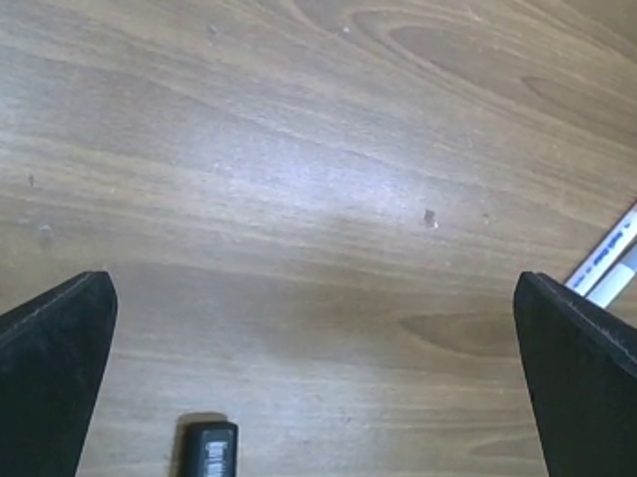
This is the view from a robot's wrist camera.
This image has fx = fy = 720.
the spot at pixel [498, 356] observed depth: 16.5 inches.
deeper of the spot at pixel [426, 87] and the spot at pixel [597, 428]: The spot at pixel [426, 87].
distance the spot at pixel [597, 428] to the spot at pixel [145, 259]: 9.3 inches.
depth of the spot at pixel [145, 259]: 12.2 inches.
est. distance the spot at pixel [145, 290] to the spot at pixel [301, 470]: 4.8 inches.
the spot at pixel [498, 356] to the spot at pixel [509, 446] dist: 2.2 inches.
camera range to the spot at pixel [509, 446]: 16.9 inches.
